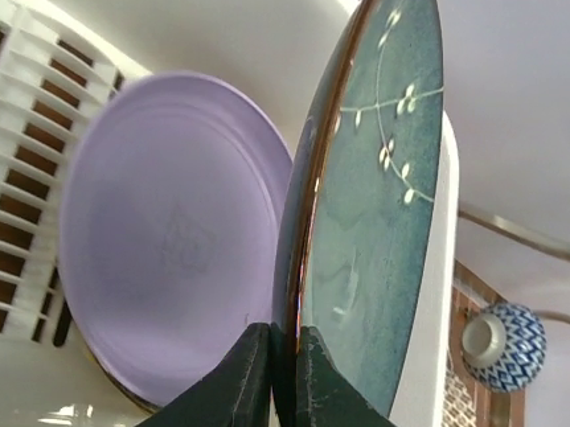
What's the depth to the teal plate seen at (378,218)?
1: 144 mm 2: 439 mm 3: 209 mm 4: 303 mm
3

What's the depth to the point at (138,278)?
1: 288 mm 2: 519 mm
1

What's the depth to the point at (221,68)?
1: 194 mm 2: 349 mm 3: 627 mm 4: 1128 mm
2

What's the depth to the lavender plate seen at (167,238)?
1: 308 mm 2: 166 mm
1

What's the depth to the point at (472,7)?
1: 331 mm 2: 661 mm
1

What's the depth to the point at (556,229)?
1: 346 mm 2: 553 mm
2

